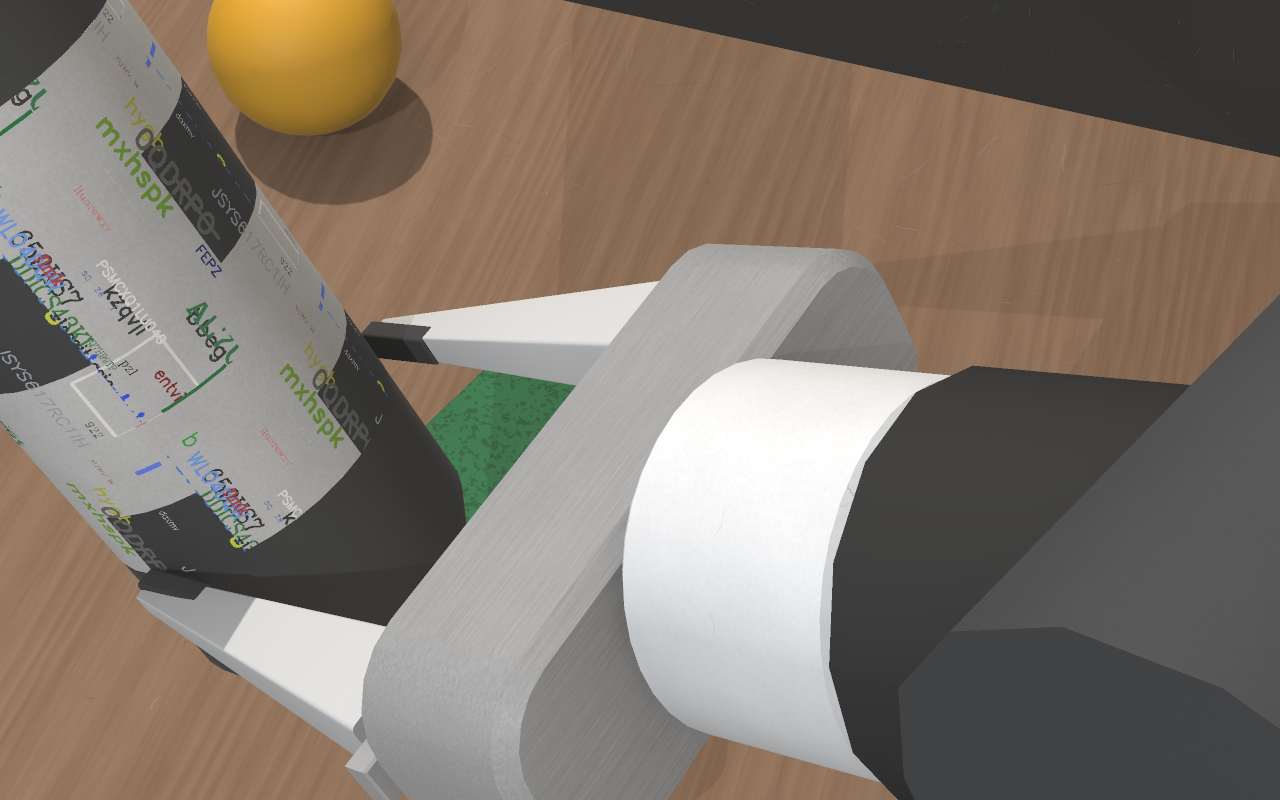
Q1. For pixel (330, 604) and pixel (330, 141), which is farther from the camera?
A1. Pixel (330, 141).

Q2. Please tell me whether pixel (332, 21) or pixel (32, 614) is farther from the camera.
A2. Pixel (332, 21).

Q3. Please estimate how far pixel (541, 565) lies from pixel (32, 614). [centimetres]
A3. ~38.0 centimeters.

Q4. So how far away from us is pixel (589, 150) in this picture in centimetres?
A4. ~78.6 centimeters.

Q5. I need the actual distance from pixel (332, 21) to pixel (589, 150), not the on-screen one. [centimetres]
A5. ~12.2 centimeters.

Q6. Compute the depth of pixel (541, 565) in camera coordinates. [centimetres]
A6. ~31.4 centimeters.

